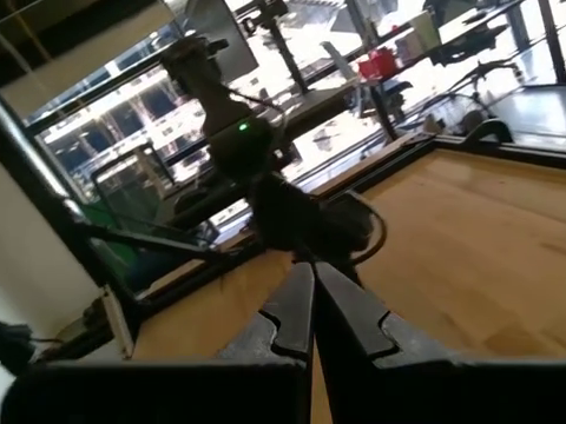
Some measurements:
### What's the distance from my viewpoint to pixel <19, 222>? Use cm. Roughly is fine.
Depth: 293 centimeters.

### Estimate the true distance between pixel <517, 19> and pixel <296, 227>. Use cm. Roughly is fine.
Approximately 406 centimeters.

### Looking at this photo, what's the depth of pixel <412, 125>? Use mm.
The camera is 3111 millimeters from pixel <412, 125>.

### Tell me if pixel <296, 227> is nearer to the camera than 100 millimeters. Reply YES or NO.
NO.

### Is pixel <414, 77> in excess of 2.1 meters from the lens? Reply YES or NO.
YES.

